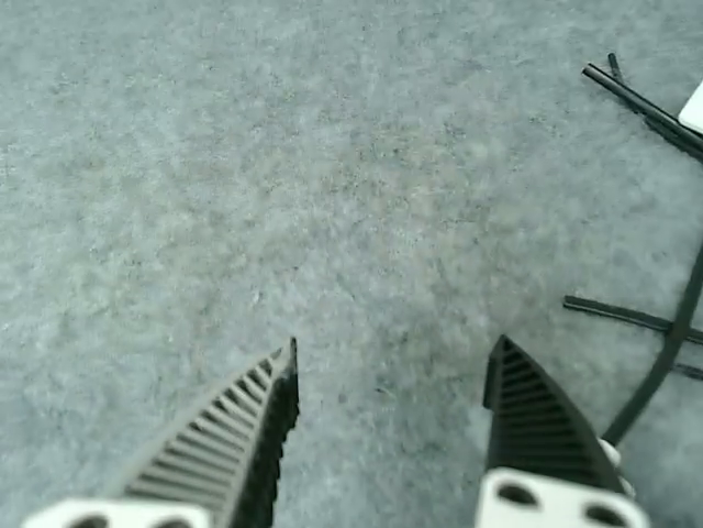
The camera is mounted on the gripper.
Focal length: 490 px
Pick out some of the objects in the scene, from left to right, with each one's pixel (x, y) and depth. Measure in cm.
white plastic object: [508, 497]; 7.6 cm
black cable: [646, 320]; 19.2 cm
black cable: [667, 124]; 22.5 cm
black cable: [679, 331]; 18.7 cm
white plastic object: [691, 116]; 21.5 cm

